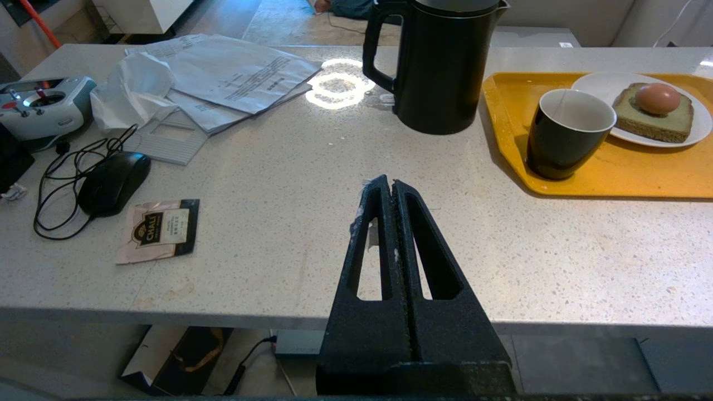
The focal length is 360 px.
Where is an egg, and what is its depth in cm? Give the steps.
Pixel: (657, 96)
Edge pixels: (657, 83), (657, 114)
Size in pixels = 114 - 83 = 31 px
Physical size ≈ 4.9 cm
Distance from the camera = focal length · physical size / size in pixels = 360 · 4.9 / 31 = 56.9 cm
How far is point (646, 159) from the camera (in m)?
0.533
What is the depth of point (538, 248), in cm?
44.0
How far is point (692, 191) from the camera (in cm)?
49.1
